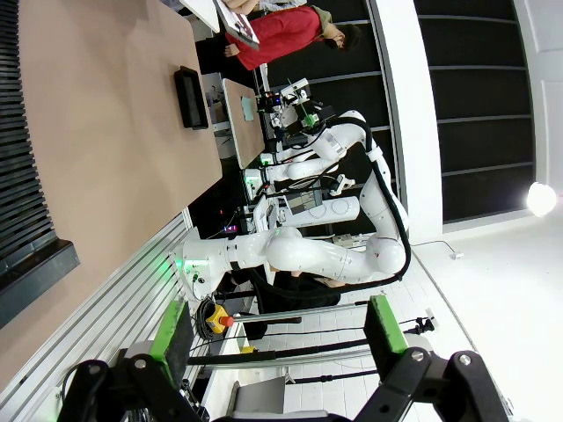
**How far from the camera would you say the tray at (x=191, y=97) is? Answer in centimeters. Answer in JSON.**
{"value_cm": 89.2}

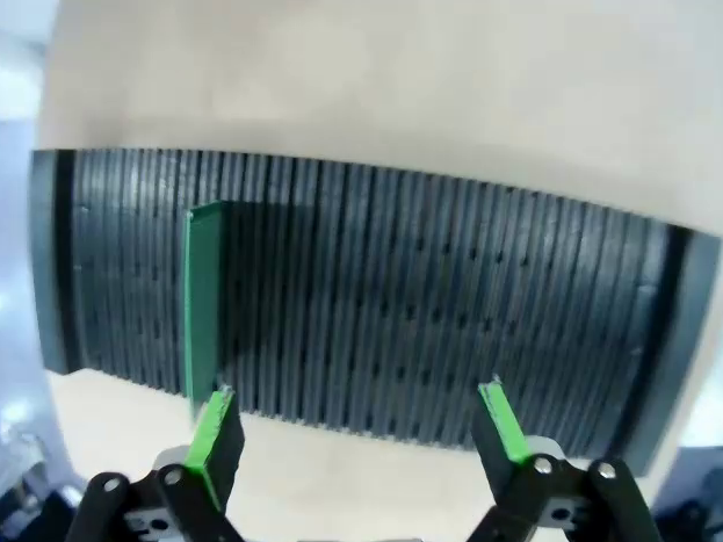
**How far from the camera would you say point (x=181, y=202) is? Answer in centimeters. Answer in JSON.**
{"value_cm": 25.3}

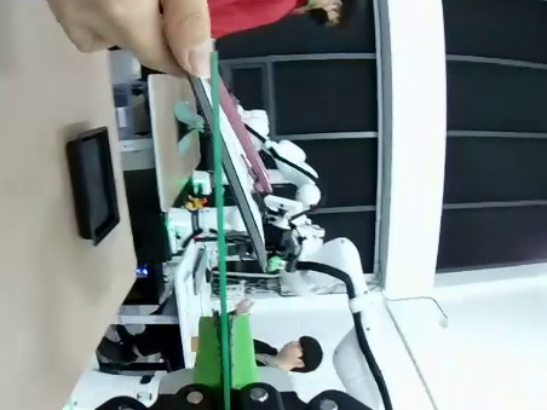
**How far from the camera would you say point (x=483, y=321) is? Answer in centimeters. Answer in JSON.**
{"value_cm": 436.1}

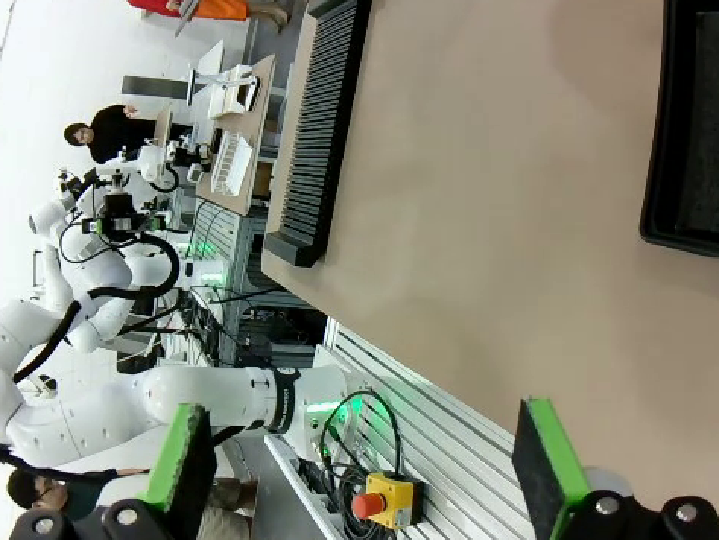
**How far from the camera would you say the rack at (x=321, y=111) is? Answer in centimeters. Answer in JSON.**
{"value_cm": 88.6}

